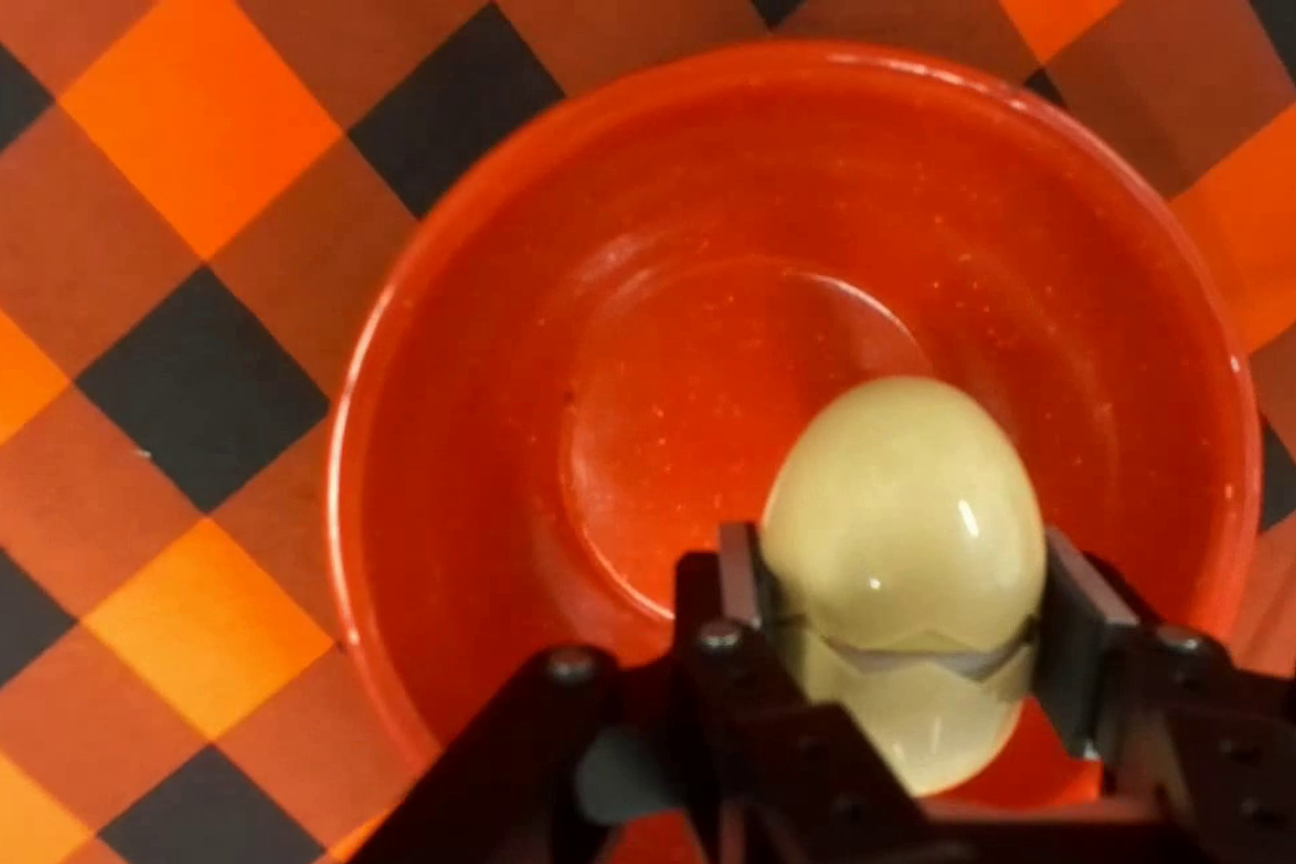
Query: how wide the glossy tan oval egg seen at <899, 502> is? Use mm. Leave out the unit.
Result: 41
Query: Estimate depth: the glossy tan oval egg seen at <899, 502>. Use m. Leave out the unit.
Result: 0.142
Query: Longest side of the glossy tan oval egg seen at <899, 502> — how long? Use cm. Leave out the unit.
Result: 6.3
